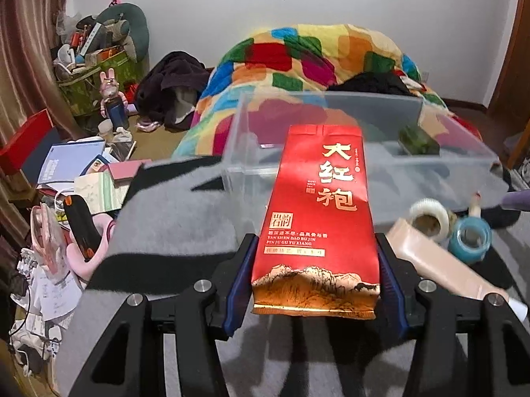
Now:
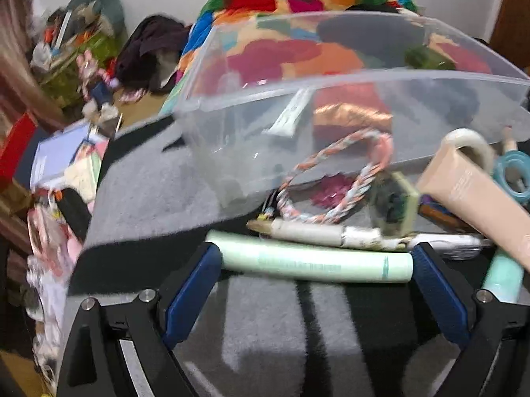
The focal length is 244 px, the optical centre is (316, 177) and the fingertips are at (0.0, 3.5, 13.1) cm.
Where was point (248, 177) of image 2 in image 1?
[260, 221]
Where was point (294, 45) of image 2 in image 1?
[304, 108]
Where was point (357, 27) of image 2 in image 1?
[359, 106]
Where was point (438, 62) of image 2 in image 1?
[424, 141]
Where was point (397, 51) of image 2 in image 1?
[392, 124]
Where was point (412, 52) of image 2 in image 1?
[405, 128]
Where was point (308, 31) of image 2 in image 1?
[317, 96]
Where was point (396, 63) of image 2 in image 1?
[390, 134]
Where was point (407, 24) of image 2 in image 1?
[403, 105]
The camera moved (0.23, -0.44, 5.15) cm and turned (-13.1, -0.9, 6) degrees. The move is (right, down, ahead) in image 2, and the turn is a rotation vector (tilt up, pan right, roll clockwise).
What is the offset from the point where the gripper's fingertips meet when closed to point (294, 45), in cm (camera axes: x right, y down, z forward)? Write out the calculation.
In image 1: (304, 108)
Lens distortion: too large to triangulate
Depth ≈ 22.5 cm
Right of the camera ≈ -2.3 cm
Down from the camera ≈ -13.8 cm
Offset = (right, down, depth) − fingertips = (-2.3, -13.8, 22.5) − (0.0, 3.5, 13.1) = (-2.3, -17.3, 9.4) cm
Between the fingers? no
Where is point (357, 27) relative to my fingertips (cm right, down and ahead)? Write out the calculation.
In image 1: (359, 106)
Lens distortion: too large to triangulate
Depth ≈ 22.3 cm
Right of the camera ≈ 4.4 cm
Down from the camera ≈ -16.1 cm
Offset = (right, down, depth) − fingertips = (4.4, -16.1, 22.3) − (0.0, 3.5, 13.1) = (4.4, -19.6, 9.2) cm
Between the fingers? no
